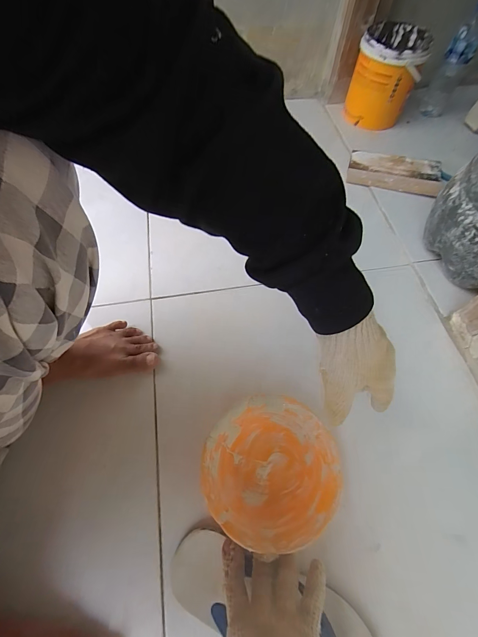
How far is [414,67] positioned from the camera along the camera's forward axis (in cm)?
62.7

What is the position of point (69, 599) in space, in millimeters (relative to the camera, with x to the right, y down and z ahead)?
(-201, 332, 349)

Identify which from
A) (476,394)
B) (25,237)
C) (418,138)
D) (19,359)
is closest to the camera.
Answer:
(25,237)

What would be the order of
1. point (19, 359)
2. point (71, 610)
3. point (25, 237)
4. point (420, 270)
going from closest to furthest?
point (25, 237) < point (19, 359) < point (71, 610) < point (420, 270)

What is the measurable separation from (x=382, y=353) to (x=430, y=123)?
2.675 ft

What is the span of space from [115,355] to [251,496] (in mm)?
278

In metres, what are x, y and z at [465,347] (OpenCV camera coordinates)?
(0.366, 0.048, 0.477)

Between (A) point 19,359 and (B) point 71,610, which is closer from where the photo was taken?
(A) point 19,359

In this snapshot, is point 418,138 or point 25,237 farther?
point 418,138

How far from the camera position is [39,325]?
0.617 ft

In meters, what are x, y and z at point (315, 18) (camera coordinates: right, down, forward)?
(0.173, -0.676, 0.667)

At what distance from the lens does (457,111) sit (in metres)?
0.787

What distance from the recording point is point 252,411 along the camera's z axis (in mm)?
409

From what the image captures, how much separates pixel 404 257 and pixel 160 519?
59.9 cm

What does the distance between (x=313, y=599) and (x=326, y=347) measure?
260mm

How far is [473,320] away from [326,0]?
0.712 metres

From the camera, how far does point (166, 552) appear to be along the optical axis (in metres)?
0.370

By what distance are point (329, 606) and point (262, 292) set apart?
1.399 feet

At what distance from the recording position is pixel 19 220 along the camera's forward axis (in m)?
0.155

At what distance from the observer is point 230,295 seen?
0.564 m

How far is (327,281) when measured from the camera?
0.224 meters

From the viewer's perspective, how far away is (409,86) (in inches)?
26.19

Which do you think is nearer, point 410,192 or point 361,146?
point 410,192
